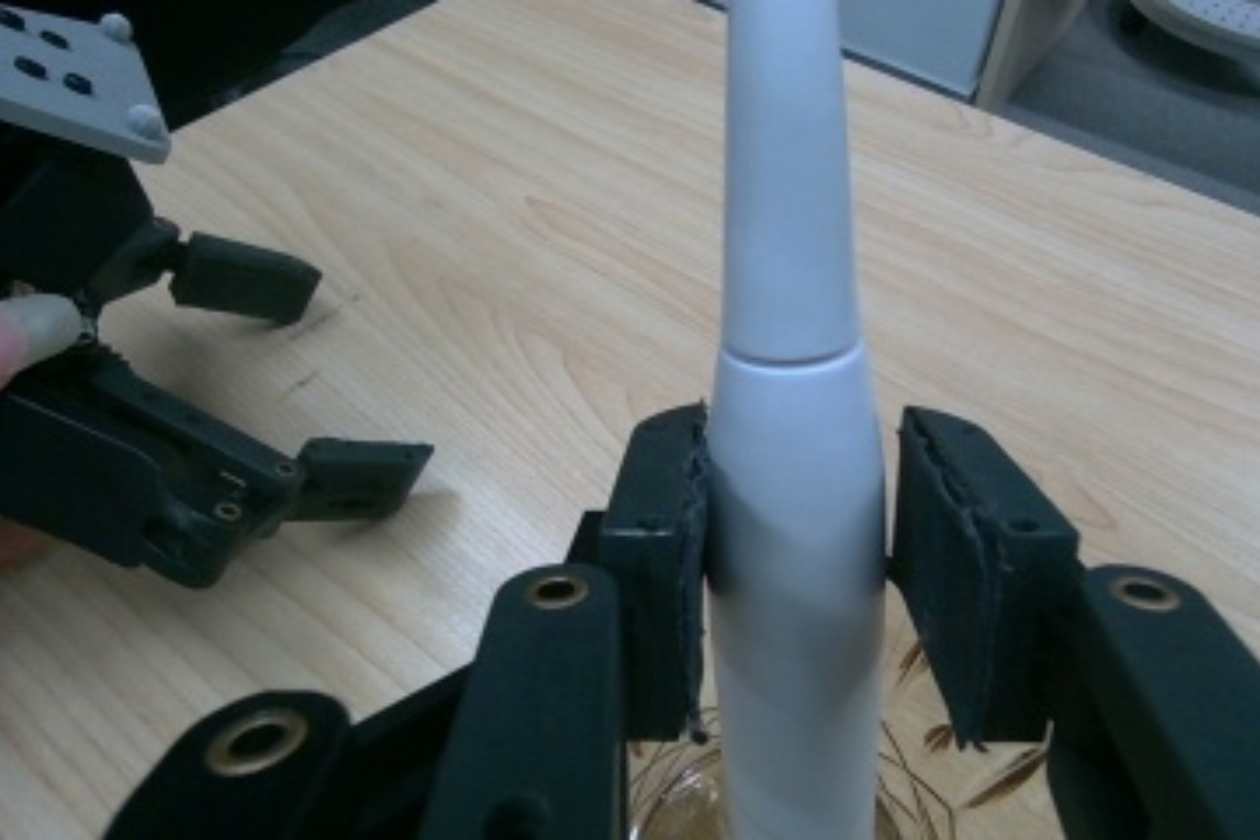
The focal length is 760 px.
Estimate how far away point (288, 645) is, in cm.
20.7
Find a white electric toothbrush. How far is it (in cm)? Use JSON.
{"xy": [792, 428], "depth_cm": 8.4}
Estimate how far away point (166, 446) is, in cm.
17.0
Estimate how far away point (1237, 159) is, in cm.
128.6
